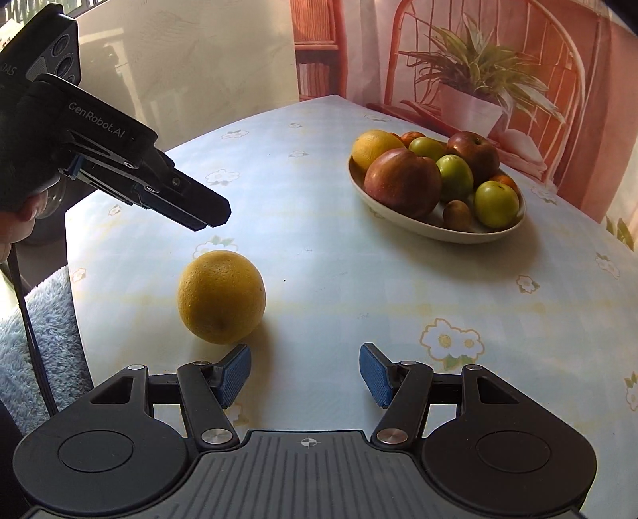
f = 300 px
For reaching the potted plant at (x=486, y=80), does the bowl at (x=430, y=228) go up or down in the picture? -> up
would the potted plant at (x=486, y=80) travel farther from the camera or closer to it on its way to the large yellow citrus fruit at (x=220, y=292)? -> closer
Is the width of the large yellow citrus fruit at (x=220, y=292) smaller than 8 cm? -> yes
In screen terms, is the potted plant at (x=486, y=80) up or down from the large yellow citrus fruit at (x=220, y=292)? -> up
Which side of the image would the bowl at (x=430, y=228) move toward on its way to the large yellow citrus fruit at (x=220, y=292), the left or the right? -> left
